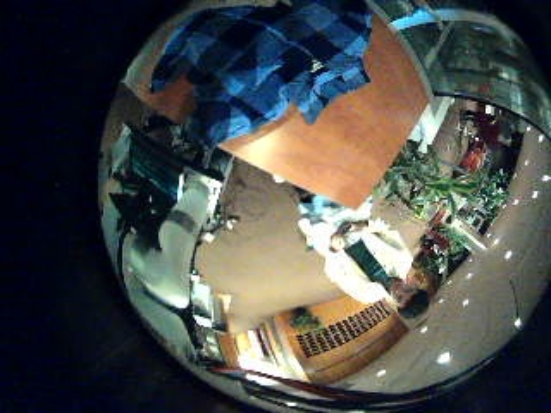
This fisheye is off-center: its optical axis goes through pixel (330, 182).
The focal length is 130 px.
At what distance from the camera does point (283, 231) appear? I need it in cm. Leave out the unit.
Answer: 133.7
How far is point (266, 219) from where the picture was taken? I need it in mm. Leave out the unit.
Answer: 1185
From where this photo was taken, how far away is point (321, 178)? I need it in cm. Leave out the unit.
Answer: 37.8
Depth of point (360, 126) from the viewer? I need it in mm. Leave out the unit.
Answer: 356
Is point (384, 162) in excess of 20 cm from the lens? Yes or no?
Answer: Yes
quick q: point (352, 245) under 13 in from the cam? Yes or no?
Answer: No
